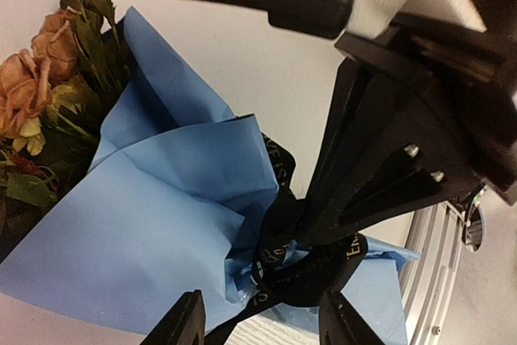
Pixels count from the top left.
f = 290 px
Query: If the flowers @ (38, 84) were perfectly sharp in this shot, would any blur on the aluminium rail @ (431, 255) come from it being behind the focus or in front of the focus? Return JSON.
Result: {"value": "behind the focus"}
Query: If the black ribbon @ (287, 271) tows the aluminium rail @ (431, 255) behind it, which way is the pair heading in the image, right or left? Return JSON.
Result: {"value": "left"}
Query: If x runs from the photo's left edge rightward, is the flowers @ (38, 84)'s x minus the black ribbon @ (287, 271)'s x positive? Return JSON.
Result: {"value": "no"}
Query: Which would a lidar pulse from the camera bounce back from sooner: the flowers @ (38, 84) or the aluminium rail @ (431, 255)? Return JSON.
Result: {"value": "the flowers"}
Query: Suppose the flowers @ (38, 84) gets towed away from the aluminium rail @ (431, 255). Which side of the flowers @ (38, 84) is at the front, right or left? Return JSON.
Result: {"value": "left"}
